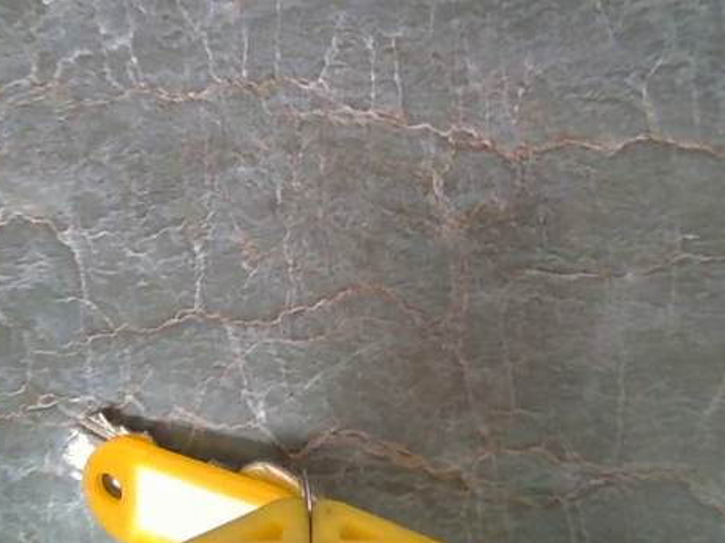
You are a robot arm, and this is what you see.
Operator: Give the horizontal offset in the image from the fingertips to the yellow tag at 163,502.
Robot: 2.8 centimeters to the left.
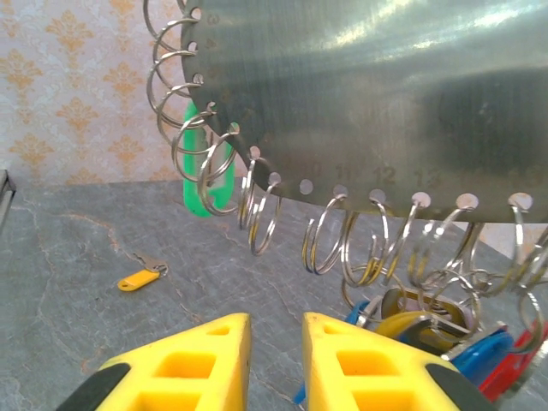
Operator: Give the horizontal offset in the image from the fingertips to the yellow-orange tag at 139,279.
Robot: 15.3 centimeters to the left.
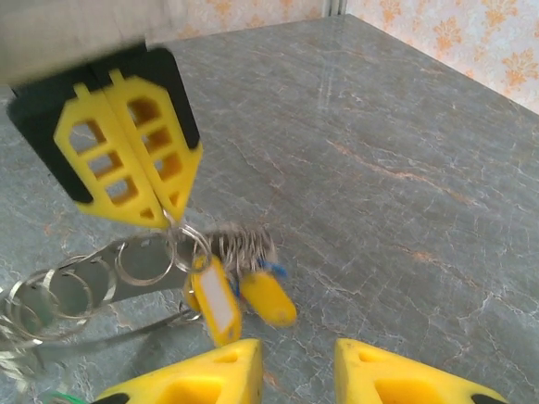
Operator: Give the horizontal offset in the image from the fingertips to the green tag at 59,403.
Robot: 14.9 centimeters to the left.
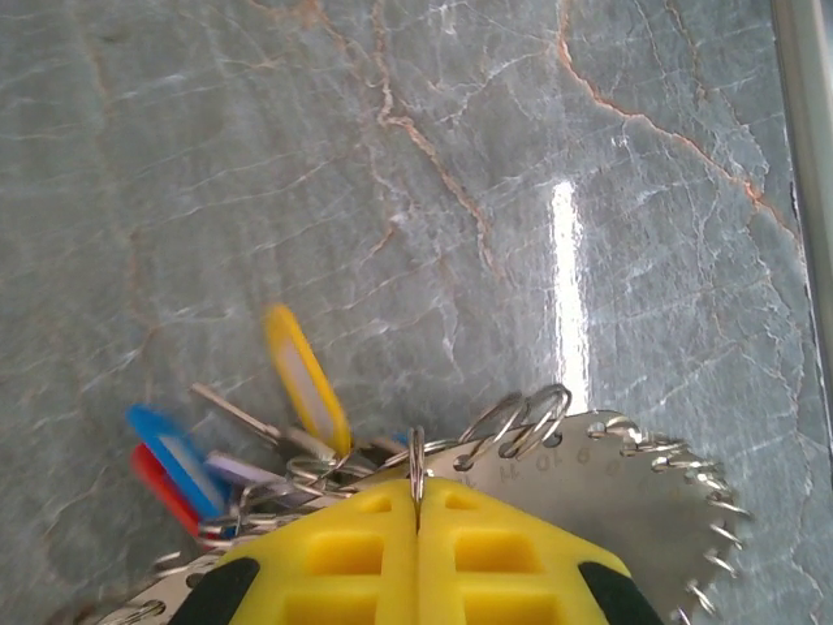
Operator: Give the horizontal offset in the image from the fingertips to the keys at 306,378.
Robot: 3.3 centimeters to the left.
